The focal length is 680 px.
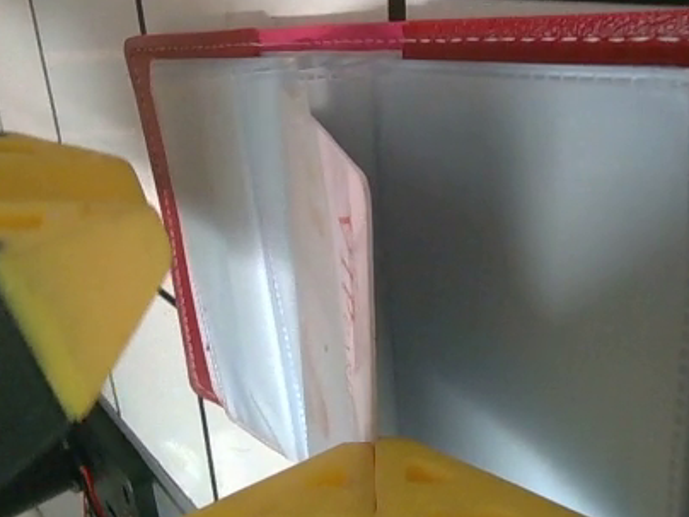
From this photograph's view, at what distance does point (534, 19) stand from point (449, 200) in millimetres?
30

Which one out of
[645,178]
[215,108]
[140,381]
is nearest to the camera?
[645,178]

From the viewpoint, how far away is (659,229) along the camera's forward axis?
7.6cm

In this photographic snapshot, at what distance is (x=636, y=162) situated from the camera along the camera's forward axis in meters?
0.076

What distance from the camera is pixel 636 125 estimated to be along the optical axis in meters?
0.074

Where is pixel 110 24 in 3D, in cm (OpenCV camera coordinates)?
(-6.9, -6.9, 19.6)

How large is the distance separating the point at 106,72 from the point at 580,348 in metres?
0.174

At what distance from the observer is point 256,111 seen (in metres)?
0.141

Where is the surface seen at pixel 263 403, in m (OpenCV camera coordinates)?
(-0.021, 0.038, 0.179)

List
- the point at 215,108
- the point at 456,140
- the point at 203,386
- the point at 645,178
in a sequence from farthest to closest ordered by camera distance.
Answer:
the point at 203,386
the point at 215,108
the point at 456,140
the point at 645,178

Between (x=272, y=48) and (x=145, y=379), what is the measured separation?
0.602 ft

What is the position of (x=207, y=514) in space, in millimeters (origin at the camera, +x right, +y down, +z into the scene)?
(-14, 27, 72)

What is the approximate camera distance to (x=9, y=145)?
0.510 feet

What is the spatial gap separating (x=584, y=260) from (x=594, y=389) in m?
0.018

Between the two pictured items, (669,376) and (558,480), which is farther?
(558,480)

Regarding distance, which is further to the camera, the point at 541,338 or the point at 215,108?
the point at 215,108

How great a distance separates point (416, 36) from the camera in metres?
0.098

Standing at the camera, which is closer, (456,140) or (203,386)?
(456,140)

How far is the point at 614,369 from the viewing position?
0.086 m

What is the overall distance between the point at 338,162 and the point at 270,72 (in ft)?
0.108

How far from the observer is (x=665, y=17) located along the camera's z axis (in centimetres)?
6.9

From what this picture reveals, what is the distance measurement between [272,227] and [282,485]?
0.261 feet

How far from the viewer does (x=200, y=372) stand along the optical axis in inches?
8.13
